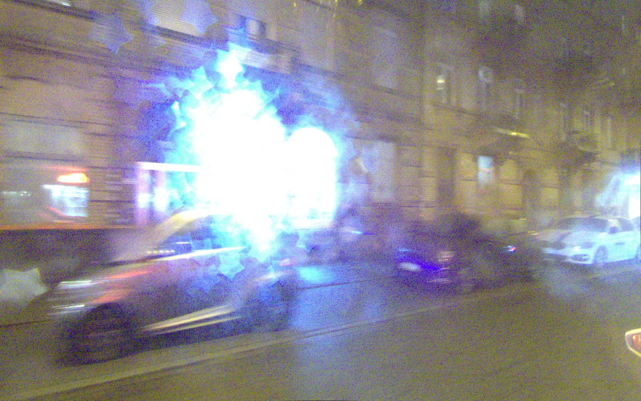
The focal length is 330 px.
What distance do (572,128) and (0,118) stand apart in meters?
21.0

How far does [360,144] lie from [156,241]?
7974 mm

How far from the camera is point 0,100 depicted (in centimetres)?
632

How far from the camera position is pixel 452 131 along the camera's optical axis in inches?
508

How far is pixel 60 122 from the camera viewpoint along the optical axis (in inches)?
268

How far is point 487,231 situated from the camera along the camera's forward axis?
6269mm

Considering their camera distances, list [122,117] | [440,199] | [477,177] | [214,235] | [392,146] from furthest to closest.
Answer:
[477,177] > [440,199] > [392,146] > [122,117] > [214,235]

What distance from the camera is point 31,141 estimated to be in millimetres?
6574

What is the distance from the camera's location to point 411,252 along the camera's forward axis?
643 centimetres

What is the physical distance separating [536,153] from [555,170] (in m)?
1.90

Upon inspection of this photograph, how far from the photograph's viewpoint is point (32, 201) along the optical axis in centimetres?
662

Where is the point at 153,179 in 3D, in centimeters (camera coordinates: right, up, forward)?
(-399, 52, 775)

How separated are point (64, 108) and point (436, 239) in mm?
7987

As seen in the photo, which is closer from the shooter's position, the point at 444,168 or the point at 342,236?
the point at 342,236

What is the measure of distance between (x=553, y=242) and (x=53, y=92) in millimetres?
12581

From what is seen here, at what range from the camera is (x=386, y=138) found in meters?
11.5

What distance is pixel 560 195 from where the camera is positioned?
1749 cm

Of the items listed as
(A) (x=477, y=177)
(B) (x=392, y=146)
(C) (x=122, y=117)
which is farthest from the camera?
(A) (x=477, y=177)

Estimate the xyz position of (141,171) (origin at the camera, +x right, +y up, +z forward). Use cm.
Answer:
(-423, 69, 764)

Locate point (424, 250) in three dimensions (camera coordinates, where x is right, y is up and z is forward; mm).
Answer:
(1932, -876, 6250)

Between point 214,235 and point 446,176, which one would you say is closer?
point 214,235

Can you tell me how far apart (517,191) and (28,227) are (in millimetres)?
17061

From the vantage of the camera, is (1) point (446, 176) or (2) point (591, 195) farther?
(2) point (591, 195)
